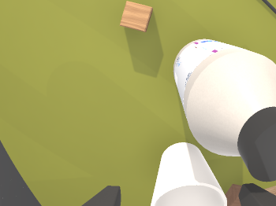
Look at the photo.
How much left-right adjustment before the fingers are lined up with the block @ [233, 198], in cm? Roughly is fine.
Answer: right by 10
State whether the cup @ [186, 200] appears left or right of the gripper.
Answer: right
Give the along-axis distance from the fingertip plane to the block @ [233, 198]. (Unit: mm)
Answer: 116
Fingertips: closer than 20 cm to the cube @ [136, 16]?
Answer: Yes
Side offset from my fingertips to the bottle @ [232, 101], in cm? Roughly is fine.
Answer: right by 2
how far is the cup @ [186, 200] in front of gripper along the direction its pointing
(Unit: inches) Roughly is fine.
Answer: 4
